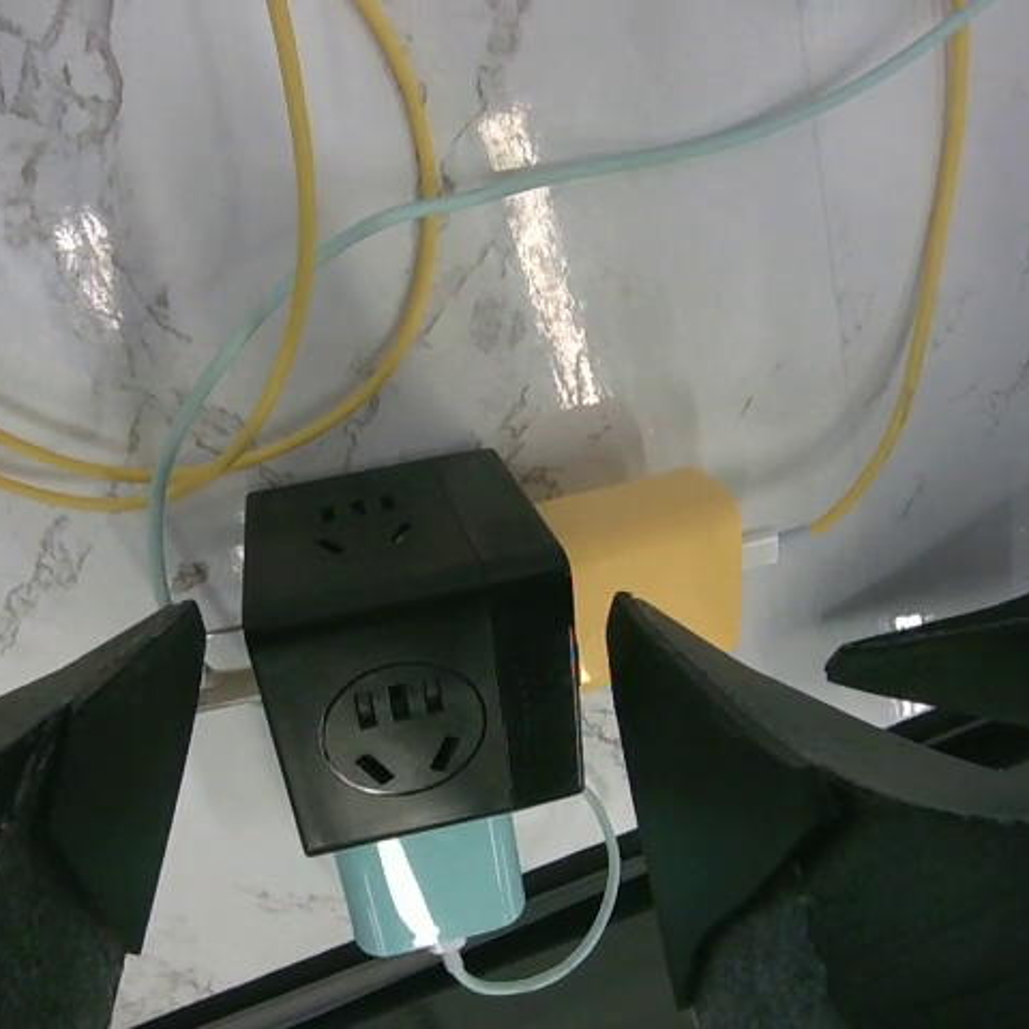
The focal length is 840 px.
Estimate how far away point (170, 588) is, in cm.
20.1
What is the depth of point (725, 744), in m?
0.094
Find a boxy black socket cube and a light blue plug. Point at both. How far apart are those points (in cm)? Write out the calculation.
Boxy black socket cube: at (410, 605), depth ~ 14.6 cm
Light blue plug: at (429, 888), depth ~ 18.7 cm
Offset across the image ~ 6.8 cm
Depth offset = 18.7 - 14.6 = 4.1 cm
Distance = sqrt(offset across the image**2 + depth offset**2) = sqrt(6.8**2 + 4.1**2) = 7.9 cm
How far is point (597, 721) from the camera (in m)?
0.241
